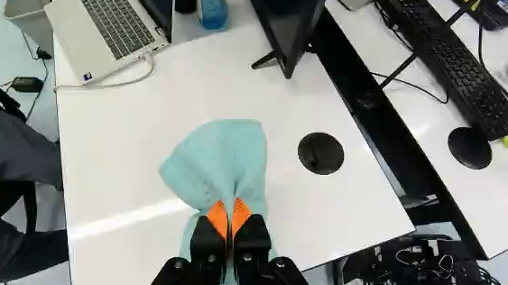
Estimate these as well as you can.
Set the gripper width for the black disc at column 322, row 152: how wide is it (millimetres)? roughly 90 mm
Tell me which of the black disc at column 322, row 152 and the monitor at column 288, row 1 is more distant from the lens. the black disc
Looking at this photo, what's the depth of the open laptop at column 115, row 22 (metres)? roughly 0.531 m
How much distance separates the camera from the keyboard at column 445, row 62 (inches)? roughly 17.6 in
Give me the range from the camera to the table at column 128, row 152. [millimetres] roughly 435 mm
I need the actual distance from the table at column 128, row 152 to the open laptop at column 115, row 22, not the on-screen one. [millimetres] roughly 354 mm
